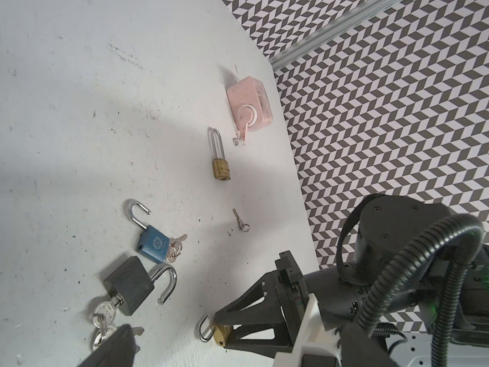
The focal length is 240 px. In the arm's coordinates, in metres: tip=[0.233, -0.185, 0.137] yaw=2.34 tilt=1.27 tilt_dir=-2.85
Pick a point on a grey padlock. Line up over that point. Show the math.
Grey padlock: pixel (129, 283)
Going straight down, the gripper lands at: (73, 347)
Gap right in the picture ~ 0.023 m
Gap up in the picture ~ 0.039 m
Picture right, in the arm's axes = (cos(yaw), sin(yaw)) = (cos(2.34), sin(2.34)) = (-0.696, 0.718)
Picture up, in the arm's axes = (-sin(yaw), cos(yaw)) = (-0.718, -0.696)
Move = gap right * picture right + gap up * picture up = 0.023 * (-0.696, 0.718) + 0.039 * (-0.718, -0.696) = (-0.044, -0.011) m
Target = tip + move = (0.233, -0.185) + (-0.044, -0.011) = (0.189, -0.196) m
Length of the move = sqrt((-0.044)**2 + (-0.011)**2) = 0.045 m
Lined up already (within 0.02 m)? 0.045 >= 0.02, so no
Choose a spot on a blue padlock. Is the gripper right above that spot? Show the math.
Blue padlock: pixel (156, 249)
Going straight down, the gripper lands at: (73, 347)
Gap right in the picture ~ 0.045 m
Gap up in the picture ~ 0.071 m
Picture right, in the arm's axes = (cos(yaw), sin(yaw)) = (cos(2.34), sin(2.34)) = (-0.696, 0.718)
Picture up, in the arm's axes = (-sin(yaw), cos(yaw)) = (-0.718, -0.696)
Move = gap right * picture right + gap up * picture up = 0.045 * (-0.696, 0.718) + 0.071 * (-0.718, -0.696) = (-0.082, -0.017) m
Target = tip + move = (0.233, -0.185) + (-0.082, -0.017) = (0.151, -0.202) m
Length of the move = sqrt((-0.082)**2 + (-0.017)**2) = 0.084 m
Lined up (within 0.02 m)? 0.084 >= 0.02, so no
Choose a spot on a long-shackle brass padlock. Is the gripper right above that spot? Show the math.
Long-shackle brass padlock: pixel (220, 167)
Going straight down, the gripper lands at: (73, 347)
Gap right in the picture ~ 0.127 m
Gap up in the picture ~ 0.210 m
Picture right, in the arm's axes = (cos(yaw), sin(yaw)) = (cos(2.34), sin(2.34)) = (-0.696, 0.718)
Picture up, in the arm's axes = (-sin(yaw), cos(yaw)) = (-0.718, -0.696)
Move = gap right * picture right + gap up * picture up = 0.127 * (-0.696, 0.718) + 0.210 * (-0.718, -0.696) = (-0.239, -0.055) m
Target = tip + move = (0.233, -0.185) + (-0.239, -0.055) = (-0.006, -0.240) m
Length of the move = sqrt((-0.239)**2 + (-0.055)**2) = 0.245 m
Lined up (within 0.02 m)? 0.245 >= 0.02, so no
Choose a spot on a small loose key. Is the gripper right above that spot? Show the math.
Small loose key: pixel (241, 225)
Going straight down, the gripper lands at: (73, 347)
Gap right in the picture ~ 0.200 m
Gap up in the picture ~ 0.158 m
Picture right, in the arm's axes = (cos(yaw), sin(yaw)) = (cos(2.34), sin(2.34)) = (-0.696, 0.718)
Picture up, in the arm's axes = (-sin(yaw), cos(yaw)) = (-0.718, -0.696)
Move = gap right * picture right + gap up * picture up = 0.200 * (-0.696, 0.718) + 0.158 * (-0.718, -0.696) = (-0.253, 0.034) m
Target = tip + move = (0.233, -0.185) + (-0.253, 0.034) = (-0.020, -0.151) m
Length of the move = sqrt((-0.253)**2 + 0.034**2) = 0.255 m
Lined up (within 0.02 m)? 0.255 >= 0.02, so no
